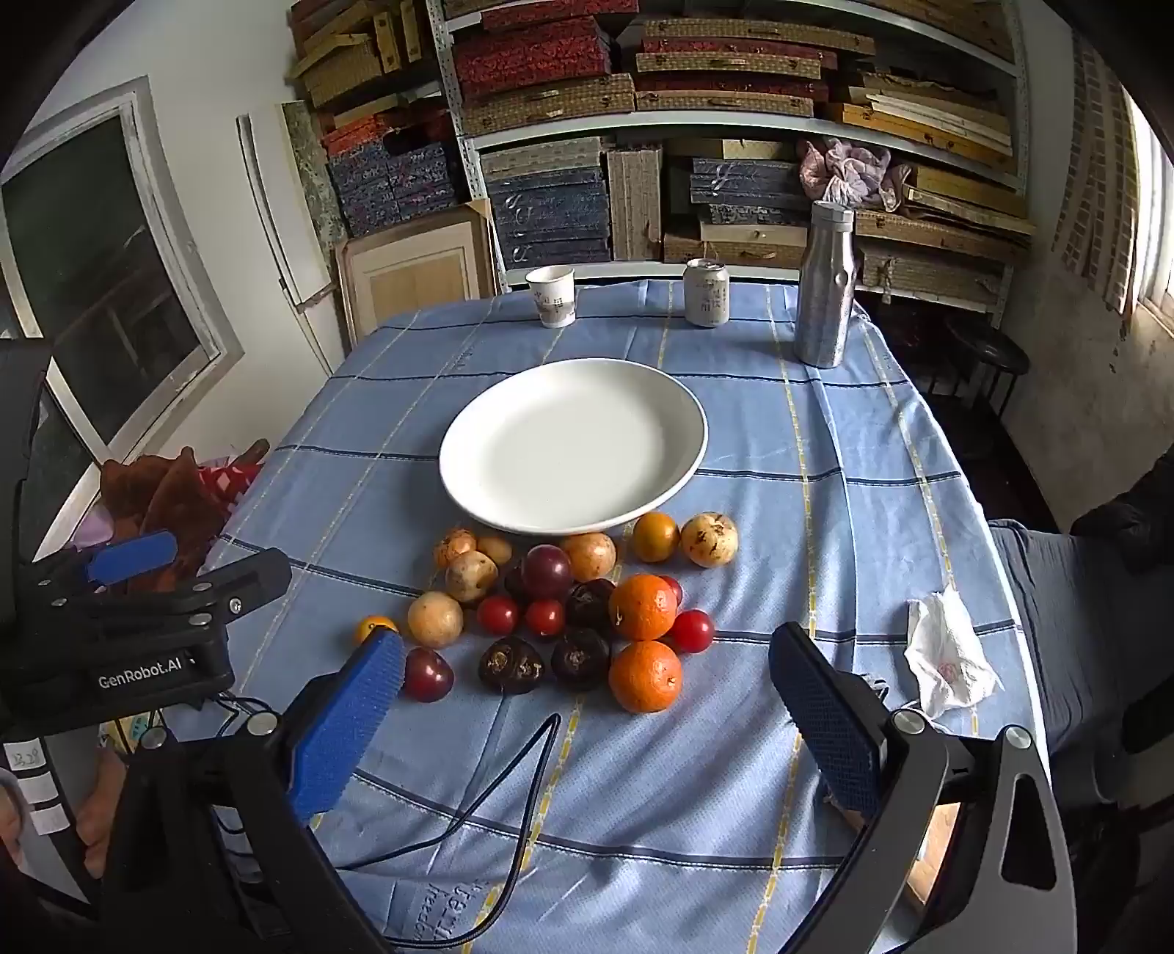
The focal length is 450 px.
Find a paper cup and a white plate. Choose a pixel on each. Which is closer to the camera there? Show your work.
Paper cup: at (552, 282), depth ~ 59.4 cm
White plate: at (580, 445), depth ~ 44.9 cm
Comparison: 44.9 < 59.4
Closer to the camera: white plate
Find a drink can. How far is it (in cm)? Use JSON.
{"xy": [706, 279], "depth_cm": 54.3}
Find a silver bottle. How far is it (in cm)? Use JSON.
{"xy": [829, 263], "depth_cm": 41.4}
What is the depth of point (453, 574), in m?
0.327
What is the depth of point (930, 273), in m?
1.007
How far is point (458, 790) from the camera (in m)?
0.249
